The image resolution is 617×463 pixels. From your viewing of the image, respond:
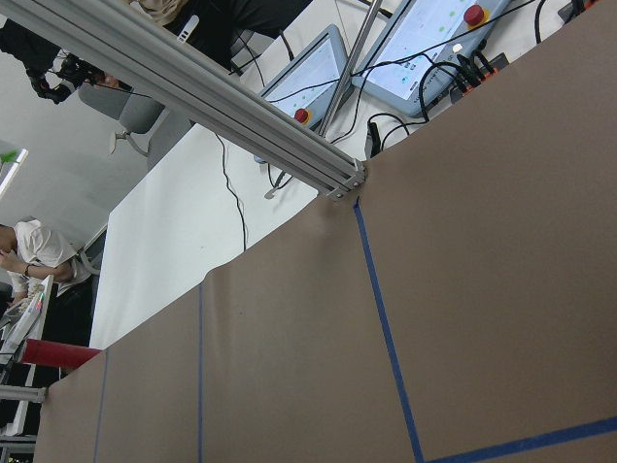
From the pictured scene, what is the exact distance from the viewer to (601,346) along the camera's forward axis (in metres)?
0.386

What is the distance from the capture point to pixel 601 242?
1.349ft

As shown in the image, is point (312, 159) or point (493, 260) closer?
point (493, 260)

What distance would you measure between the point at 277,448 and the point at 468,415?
28.4cm

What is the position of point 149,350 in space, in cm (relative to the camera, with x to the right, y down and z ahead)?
(-33.8, 25.4, 95.3)

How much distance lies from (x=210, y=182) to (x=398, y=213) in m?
0.763

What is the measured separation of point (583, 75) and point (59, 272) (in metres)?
2.447

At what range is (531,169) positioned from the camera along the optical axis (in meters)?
0.481

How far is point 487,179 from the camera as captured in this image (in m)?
0.516

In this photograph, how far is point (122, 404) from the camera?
3.154ft

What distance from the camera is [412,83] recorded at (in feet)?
2.496

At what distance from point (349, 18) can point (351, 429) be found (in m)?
0.858

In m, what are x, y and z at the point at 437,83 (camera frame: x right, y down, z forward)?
(0.205, -0.235, 0.711)

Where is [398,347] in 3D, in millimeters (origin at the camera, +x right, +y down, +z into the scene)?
(106, 136, 527)

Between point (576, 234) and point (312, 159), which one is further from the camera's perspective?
point (312, 159)

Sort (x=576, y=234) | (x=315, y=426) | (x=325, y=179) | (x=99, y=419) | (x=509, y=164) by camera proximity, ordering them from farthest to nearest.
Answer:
(x=99, y=419)
(x=325, y=179)
(x=315, y=426)
(x=509, y=164)
(x=576, y=234)

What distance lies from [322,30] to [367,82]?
1.045 feet

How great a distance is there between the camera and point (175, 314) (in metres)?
0.925

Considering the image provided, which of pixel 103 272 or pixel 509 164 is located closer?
pixel 509 164

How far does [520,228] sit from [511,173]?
67mm

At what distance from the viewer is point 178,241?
4.138 ft

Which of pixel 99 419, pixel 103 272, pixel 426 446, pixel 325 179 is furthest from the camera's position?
pixel 103 272

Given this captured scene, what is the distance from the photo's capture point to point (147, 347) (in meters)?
0.964
